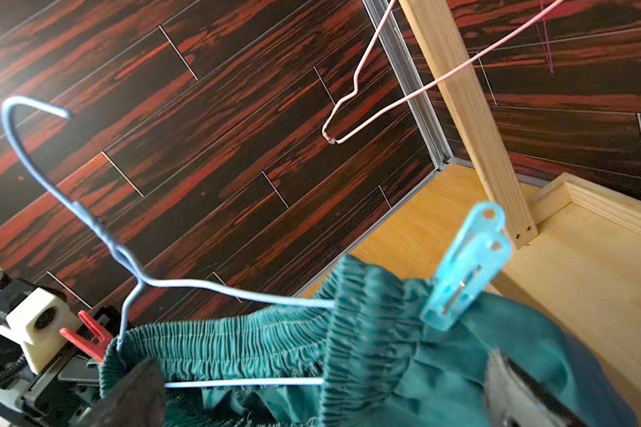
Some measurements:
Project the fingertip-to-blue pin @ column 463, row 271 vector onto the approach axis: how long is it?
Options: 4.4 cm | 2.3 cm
4.4 cm
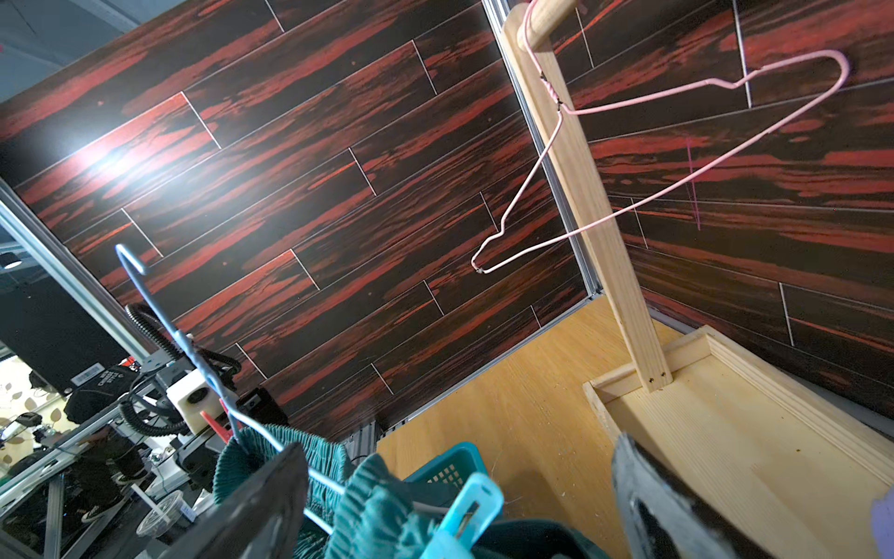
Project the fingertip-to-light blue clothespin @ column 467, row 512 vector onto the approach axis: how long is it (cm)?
0.6 cm
